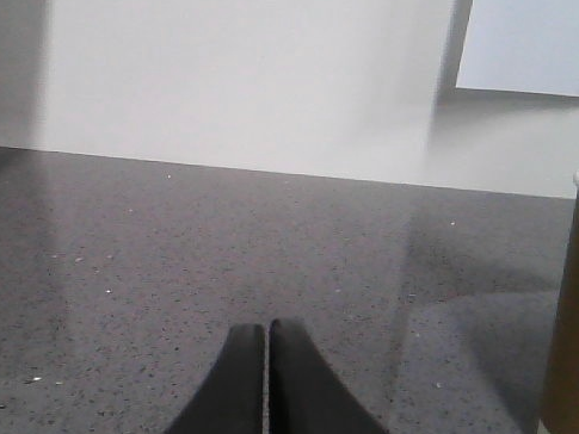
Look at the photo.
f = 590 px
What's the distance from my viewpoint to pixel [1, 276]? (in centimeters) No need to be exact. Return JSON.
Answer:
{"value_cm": 38}
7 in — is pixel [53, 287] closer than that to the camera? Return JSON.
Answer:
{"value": false}
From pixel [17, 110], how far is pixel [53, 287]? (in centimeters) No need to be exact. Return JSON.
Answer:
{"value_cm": 35}
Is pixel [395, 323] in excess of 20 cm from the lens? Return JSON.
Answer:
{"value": true}
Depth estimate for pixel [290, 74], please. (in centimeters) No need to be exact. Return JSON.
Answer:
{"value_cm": 64}
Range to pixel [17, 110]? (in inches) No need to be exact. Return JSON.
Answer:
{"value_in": 25}
